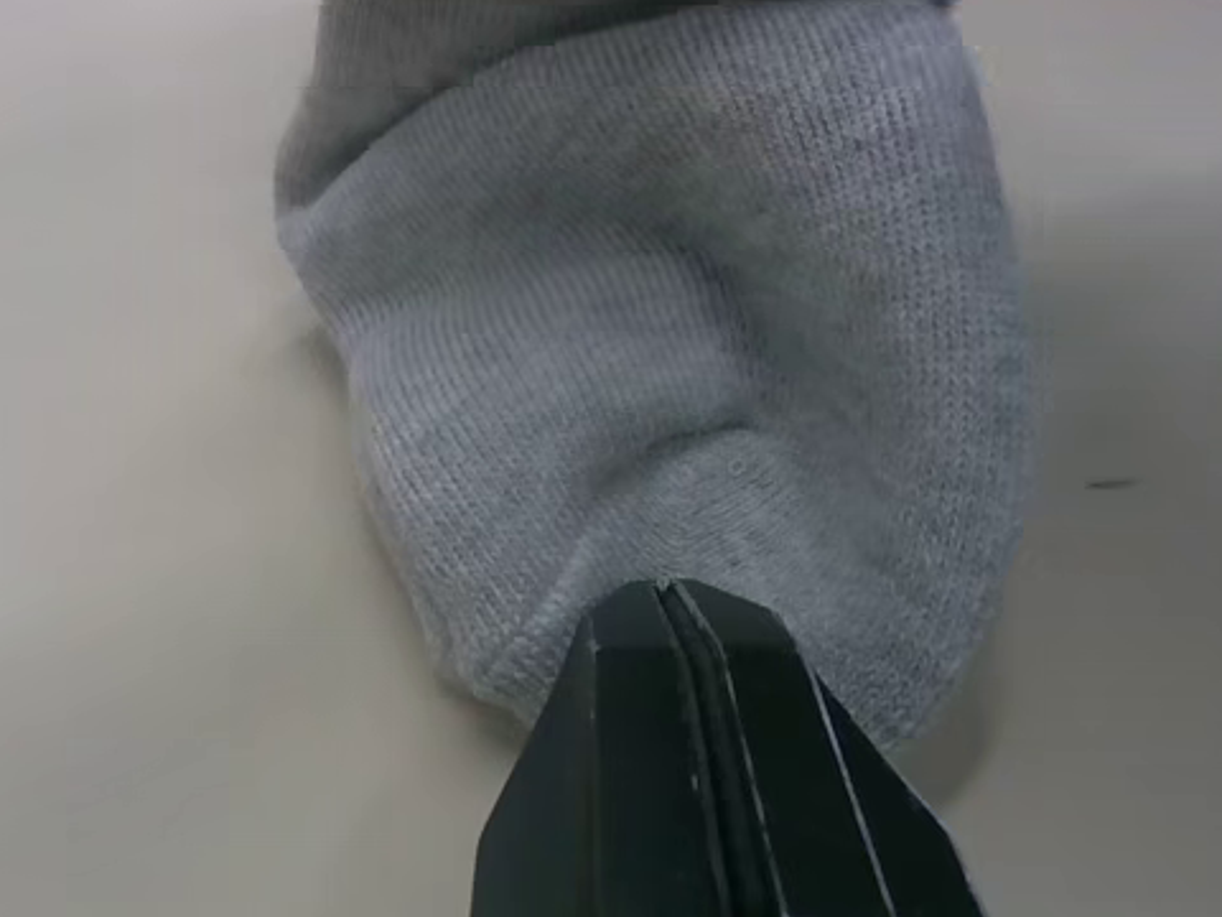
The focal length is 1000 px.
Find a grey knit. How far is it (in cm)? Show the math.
Position in the image: (647, 243)
Endpoints: (329, 333), (1022, 333)
Size in the image = 1022 − 329 = 693 px
Physical size ≈ 7.7 cm
Distance from the camera = focal length × physical size / size in the image = 1000 × 7.7 / 693 = 11.1 cm
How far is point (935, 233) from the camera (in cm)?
9.5
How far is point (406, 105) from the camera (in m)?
0.11
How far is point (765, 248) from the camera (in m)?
0.10
